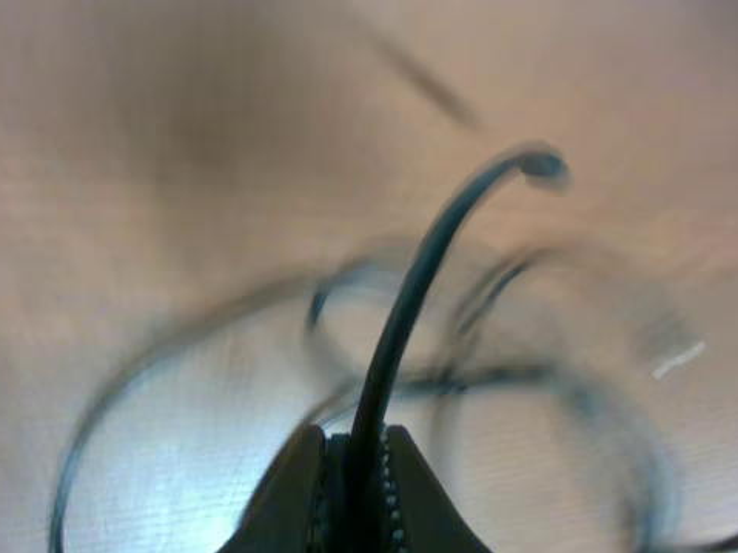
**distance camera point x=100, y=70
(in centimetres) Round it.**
26 centimetres

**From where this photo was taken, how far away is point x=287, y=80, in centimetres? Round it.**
28 centimetres

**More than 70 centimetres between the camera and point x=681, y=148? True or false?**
false

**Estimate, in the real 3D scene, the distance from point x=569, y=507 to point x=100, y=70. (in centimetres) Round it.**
36 centimetres

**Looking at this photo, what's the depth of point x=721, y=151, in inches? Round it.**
15 inches

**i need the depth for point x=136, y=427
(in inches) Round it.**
10 inches

